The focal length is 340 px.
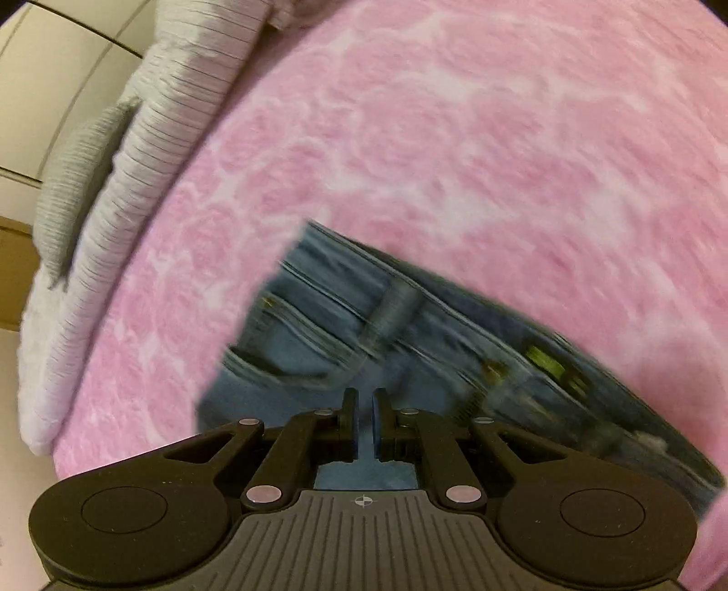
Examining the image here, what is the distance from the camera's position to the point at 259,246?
36.1 centimetres

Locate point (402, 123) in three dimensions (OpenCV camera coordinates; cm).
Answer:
(3.8, -18.8, 29.7)

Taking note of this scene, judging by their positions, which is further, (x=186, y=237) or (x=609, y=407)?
(x=186, y=237)

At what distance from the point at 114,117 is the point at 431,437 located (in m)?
0.764

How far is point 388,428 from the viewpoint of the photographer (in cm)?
9.6

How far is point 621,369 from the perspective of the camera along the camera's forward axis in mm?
177

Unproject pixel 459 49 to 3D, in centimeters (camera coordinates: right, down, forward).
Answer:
(10.3, -28.9, 27.7)

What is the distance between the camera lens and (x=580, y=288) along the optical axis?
20.2cm

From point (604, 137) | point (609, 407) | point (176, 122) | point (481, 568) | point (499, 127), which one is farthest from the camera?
point (176, 122)

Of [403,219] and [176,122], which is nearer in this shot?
[403,219]

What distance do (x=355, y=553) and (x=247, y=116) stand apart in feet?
1.733

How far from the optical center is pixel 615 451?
0.525ft

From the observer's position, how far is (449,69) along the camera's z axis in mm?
280

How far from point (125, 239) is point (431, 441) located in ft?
2.067

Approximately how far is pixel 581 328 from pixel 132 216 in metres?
0.641

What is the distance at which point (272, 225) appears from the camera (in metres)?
0.356

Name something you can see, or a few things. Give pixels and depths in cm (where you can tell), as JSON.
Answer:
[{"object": "grey pillow", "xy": [73, 181]}, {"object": "bedspread", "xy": [455, 135], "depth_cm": 26.9}, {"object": "jeans", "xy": [318, 327]}]

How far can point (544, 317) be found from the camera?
213 millimetres
